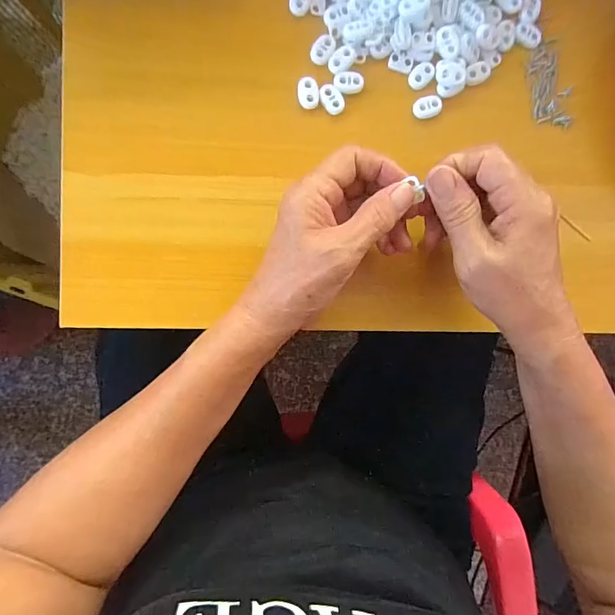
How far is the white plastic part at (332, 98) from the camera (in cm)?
30.8
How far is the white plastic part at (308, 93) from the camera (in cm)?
30.6
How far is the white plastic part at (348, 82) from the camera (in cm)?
30.7
